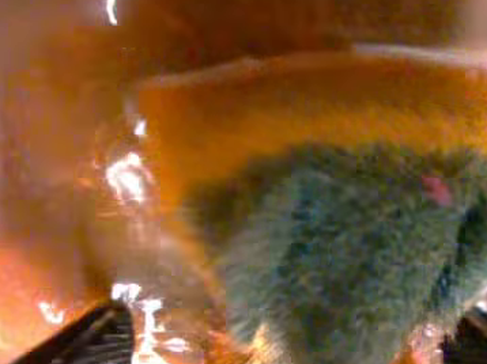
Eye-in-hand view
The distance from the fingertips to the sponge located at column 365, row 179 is 0.04 m.
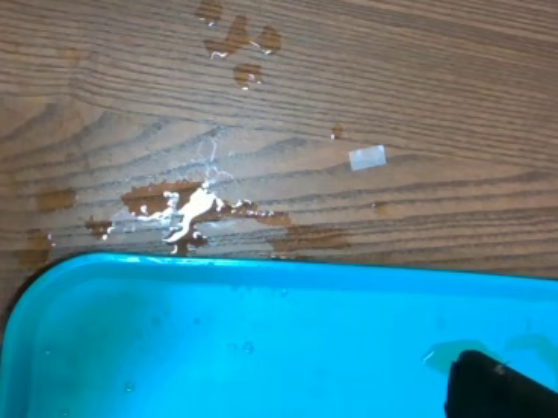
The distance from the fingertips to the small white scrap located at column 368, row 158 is 0.25 m.
